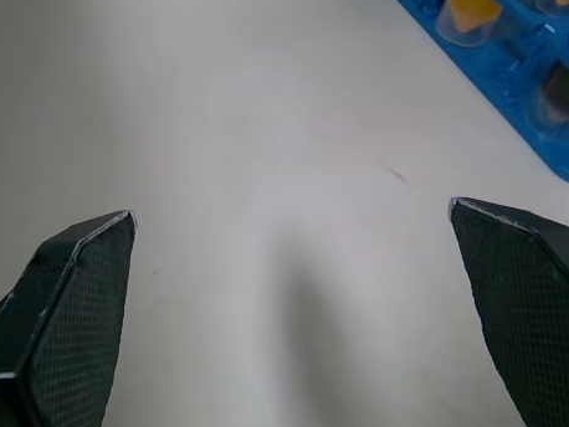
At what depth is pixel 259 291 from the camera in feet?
0.568

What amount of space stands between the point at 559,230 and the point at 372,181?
13.0 centimetres

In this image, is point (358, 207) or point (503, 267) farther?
point (358, 207)

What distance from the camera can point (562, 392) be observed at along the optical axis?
71 mm

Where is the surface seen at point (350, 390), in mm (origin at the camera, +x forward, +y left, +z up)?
(156, -20, -54)

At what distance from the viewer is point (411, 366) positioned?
0.527 ft

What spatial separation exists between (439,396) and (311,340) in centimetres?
4.1

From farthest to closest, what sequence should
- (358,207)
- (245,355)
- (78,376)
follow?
(358,207) → (245,355) → (78,376)

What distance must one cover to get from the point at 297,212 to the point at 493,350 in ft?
0.366

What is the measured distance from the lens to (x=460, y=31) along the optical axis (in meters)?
0.251

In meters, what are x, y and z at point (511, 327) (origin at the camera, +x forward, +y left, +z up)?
(0.082, -0.036, -0.018)

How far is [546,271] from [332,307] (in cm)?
10.3

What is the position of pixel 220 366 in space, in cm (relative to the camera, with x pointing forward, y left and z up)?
(15.7, 2.0, -4.8)

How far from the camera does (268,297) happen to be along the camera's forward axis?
6.76 inches

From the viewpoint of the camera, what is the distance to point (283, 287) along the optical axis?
0.573 ft

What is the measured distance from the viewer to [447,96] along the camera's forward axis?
241 millimetres

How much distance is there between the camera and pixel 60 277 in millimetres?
66

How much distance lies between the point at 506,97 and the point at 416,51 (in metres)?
0.052

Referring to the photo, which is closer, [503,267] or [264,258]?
[503,267]

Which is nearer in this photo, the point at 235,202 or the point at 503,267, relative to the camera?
the point at 503,267

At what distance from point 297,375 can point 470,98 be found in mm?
160

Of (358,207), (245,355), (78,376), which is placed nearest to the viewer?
(78,376)

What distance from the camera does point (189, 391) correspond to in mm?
151
